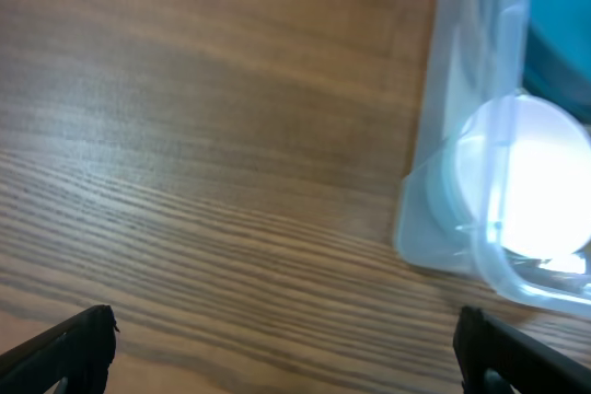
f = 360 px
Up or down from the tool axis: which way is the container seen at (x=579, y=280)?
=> Down
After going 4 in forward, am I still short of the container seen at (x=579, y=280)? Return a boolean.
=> True
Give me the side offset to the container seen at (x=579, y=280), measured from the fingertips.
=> Right by 25.9 cm
